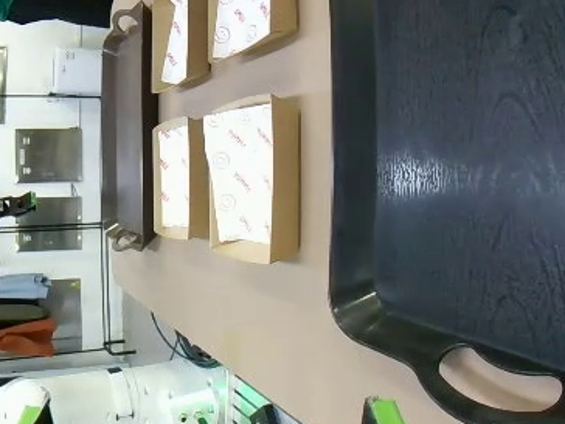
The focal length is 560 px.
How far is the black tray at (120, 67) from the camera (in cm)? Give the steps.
Real span ≈ 41.1 cm
Edge pixels: (129, 10), (129, 247)
Span in the image = 247 - 10 = 237 px
Depth = focal length * real span / span in the image = 560 * 41.1 / 237 = 97.1 cm
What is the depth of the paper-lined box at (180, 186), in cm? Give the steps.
Real span ≈ 14.6 cm
Edge pixels: (179, 118), (182, 238)
Span in the image = sqrt((182 - 179)^2 + (238 - 118)^2) = 120 px
Depth = focal length * real span / span in the image = 560 * 14.6 / 120 = 68.1 cm
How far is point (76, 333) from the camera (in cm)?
426.2
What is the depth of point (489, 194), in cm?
27.8
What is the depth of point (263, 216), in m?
0.49
